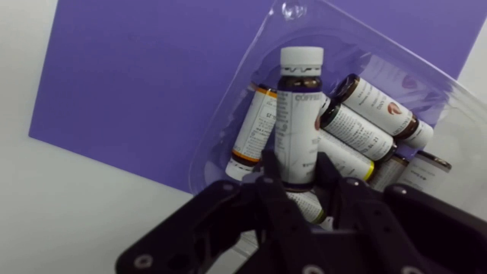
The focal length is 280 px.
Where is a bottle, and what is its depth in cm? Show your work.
Pixel: (299, 92)
Endpoints: (294, 190), (302, 47)
Span in the image = √((302 - 294)² + (190 - 47)²) = 143 px
Real span ≈ 7.7 cm
Depth = focal length × real span / span in the image = 280 × 7.7 / 143 = 15.1 cm
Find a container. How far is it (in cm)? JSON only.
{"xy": [303, 23], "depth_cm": 22.5}
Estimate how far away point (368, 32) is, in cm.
22.7
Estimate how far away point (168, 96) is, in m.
0.239
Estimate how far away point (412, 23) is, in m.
0.225
